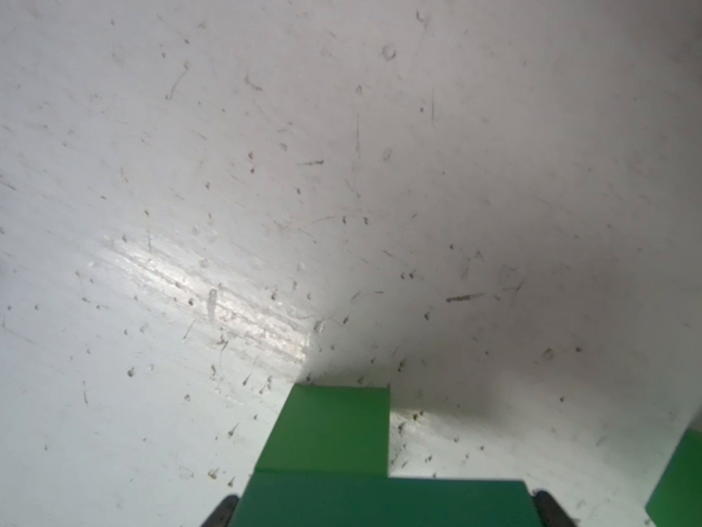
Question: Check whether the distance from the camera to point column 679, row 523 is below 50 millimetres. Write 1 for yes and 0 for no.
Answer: 0

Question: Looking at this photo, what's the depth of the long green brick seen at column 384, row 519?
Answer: 74 millimetres

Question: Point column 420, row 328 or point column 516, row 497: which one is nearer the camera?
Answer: Point column 516, row 497

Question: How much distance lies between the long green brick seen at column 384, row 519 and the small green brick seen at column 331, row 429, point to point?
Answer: 35 millimetres

